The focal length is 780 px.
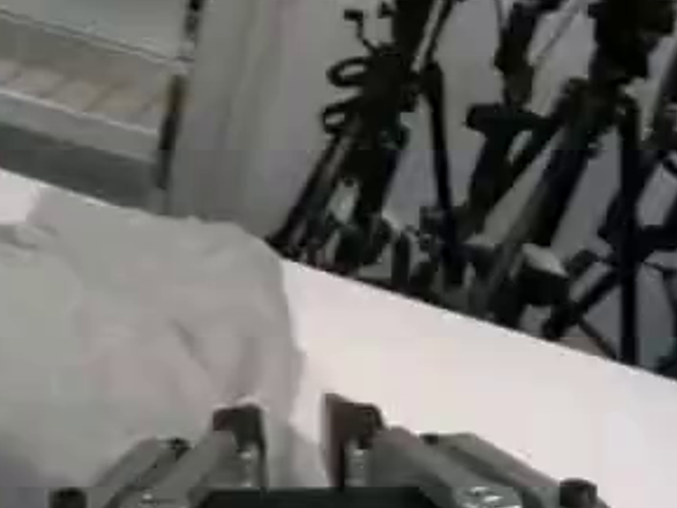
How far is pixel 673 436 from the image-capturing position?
504 millimetres

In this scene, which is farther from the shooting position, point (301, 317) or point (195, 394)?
point (301, 317)

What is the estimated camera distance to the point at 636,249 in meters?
1.200

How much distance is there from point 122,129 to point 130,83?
0.235m

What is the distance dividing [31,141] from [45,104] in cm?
38.1

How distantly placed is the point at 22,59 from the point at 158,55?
0.247 m

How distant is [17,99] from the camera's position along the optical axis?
0.908 metres

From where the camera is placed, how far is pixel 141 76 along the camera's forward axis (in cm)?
116.1

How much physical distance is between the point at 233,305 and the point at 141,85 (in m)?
0.731

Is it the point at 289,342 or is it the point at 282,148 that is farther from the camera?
the point at 282,148

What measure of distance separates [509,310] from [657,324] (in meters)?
0.458

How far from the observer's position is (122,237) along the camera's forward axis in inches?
20.75

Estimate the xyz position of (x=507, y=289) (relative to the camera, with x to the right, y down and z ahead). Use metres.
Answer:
(0.236, 0.050, 1.120)

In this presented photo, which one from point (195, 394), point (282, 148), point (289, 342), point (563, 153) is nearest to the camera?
point (195, 394)

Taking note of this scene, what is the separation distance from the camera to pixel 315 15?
1376 millimetres

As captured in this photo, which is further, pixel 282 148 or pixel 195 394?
pixel 282 148

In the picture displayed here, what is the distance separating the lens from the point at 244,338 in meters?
0.454

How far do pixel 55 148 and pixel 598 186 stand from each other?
932 mm

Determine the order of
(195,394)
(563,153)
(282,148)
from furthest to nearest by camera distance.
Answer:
(282,148)
(563,153)
(195,394)

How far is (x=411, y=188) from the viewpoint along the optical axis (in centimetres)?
137.8

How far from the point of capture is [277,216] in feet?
4.898

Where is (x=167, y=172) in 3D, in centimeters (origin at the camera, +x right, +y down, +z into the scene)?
(-18.8, -8.9, 83.5)

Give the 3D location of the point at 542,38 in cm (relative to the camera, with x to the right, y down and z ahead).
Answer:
(31.8, -34.0, 125.2)
